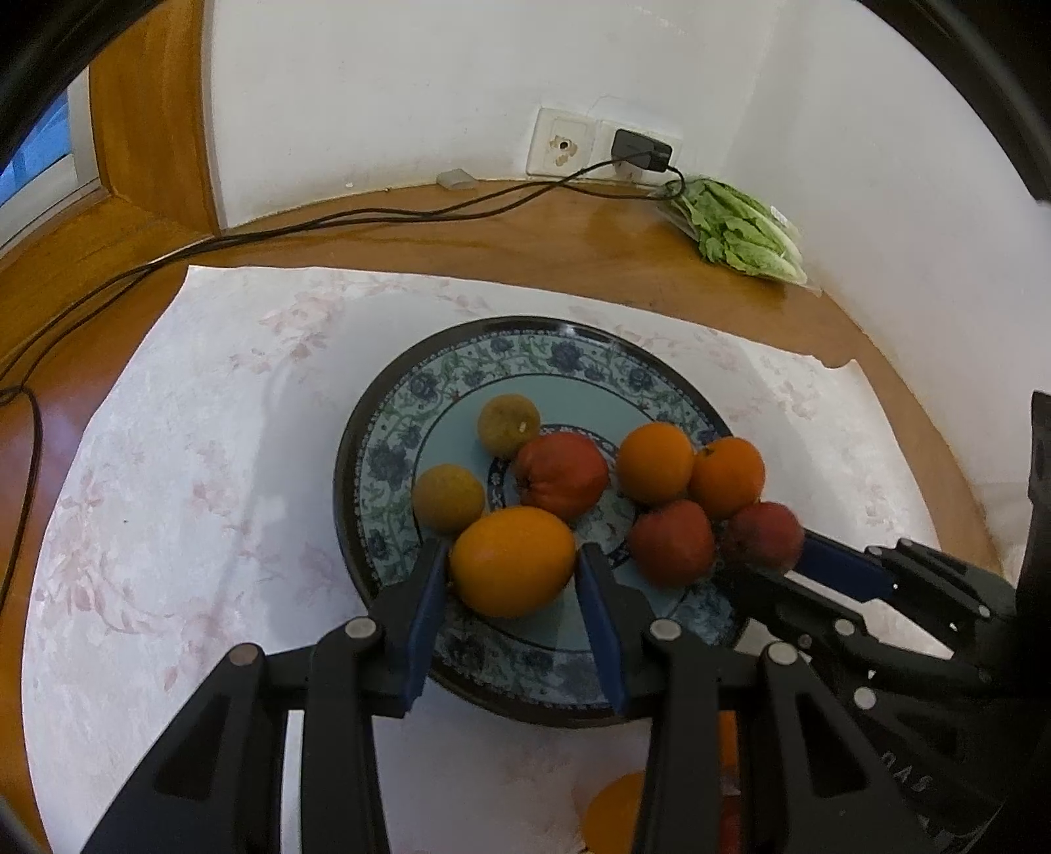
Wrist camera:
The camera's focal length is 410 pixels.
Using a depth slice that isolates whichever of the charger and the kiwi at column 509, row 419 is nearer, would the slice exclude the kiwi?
no

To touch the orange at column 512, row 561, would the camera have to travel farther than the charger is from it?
no

